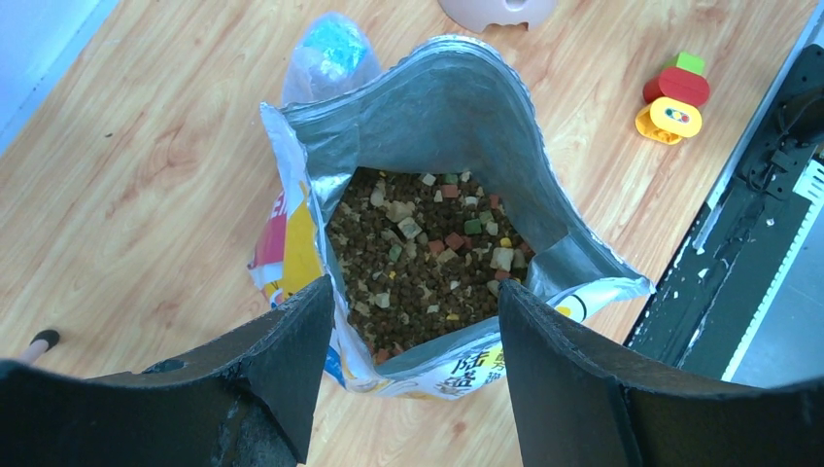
How far is the bag seen at (447, 102) laterally from where the fingertips are?
right 1.9 cm
In this picture, how far from the camera is the bag seen at (447, 102)?
[A] 27.7 cm
[B] 11.1 cm
[C] 43.7 cm
[D] 17.5 cm
[A] 27.7 cm
